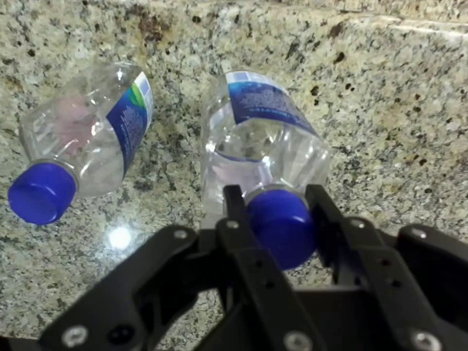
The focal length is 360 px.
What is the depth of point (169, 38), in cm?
31.6
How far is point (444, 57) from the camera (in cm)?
31.7
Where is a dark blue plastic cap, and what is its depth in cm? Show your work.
Pixel: (41, 190)
Edges: (22, 218), (62, 167)
Apparent size = √((62 − 22)² + (218 − 167)²) = 65 px
Actual size ≈ 3.4 cm
Distance from the camera = focal length × actual size / apparent size = 360 × 3.4 / 65 = 18.8 cm
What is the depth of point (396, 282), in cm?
9.0
